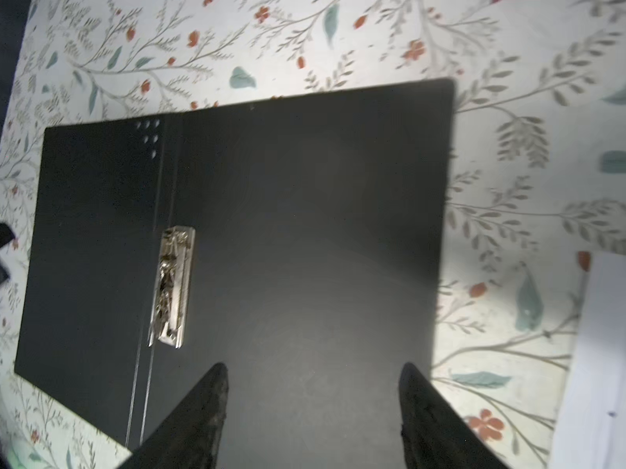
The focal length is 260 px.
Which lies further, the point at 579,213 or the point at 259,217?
the point at 259,217

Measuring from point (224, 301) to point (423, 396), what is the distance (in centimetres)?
17.8

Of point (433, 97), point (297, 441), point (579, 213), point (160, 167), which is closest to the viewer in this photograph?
point (579, 213)

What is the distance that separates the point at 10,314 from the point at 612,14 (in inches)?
25.93

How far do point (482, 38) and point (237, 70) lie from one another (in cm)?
18.7

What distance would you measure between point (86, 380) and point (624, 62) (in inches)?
19.26

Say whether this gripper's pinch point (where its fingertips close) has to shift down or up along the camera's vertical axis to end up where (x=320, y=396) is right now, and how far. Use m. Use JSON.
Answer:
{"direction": "down", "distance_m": 0.055}

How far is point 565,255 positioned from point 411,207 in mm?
79

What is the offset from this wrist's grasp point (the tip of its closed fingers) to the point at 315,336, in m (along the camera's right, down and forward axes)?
(0.003, 0.018, 0.091)

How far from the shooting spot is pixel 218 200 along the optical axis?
0.751ft

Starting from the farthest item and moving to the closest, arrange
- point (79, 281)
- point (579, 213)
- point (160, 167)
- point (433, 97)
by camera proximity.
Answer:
point (79, 281)
point (160, 167)
point (433, 97)
point (579, 213)

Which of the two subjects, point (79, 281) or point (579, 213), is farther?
point (79, 281)

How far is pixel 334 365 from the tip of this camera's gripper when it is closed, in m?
0.09

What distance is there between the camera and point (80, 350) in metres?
0.30

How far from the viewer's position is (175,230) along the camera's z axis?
0.809 ft

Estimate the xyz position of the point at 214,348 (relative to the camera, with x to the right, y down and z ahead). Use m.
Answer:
(-0.082, 0.088, 0.221)

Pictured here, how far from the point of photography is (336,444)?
176mm

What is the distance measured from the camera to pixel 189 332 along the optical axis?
23.4 cm

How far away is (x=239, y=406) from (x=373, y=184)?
187mm

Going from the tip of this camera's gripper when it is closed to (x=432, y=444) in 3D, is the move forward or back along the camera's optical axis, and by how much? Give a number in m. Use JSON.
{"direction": "back", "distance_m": 0.024}

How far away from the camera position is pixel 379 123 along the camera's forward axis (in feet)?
0.58

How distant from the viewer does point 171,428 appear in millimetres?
67

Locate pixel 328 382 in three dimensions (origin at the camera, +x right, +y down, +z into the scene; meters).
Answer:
(0.010, 0.094, 0.181)

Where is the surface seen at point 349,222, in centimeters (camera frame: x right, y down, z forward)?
(2.5, -0.8, 18.1)

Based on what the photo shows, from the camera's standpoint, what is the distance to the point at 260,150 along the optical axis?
0.703ft

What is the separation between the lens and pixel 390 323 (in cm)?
16.7
